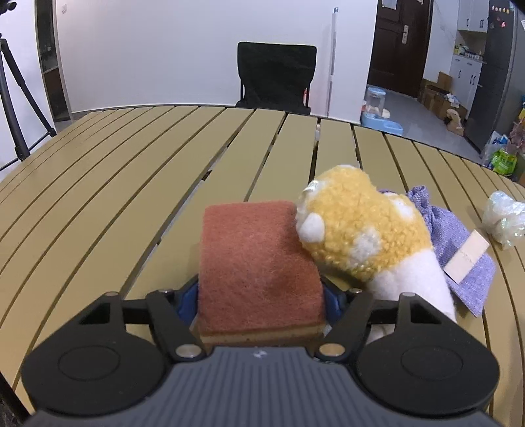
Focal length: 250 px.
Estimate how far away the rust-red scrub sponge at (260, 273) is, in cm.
13.3
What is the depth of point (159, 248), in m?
0.192
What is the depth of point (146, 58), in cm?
144.9
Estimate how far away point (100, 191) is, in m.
0.246
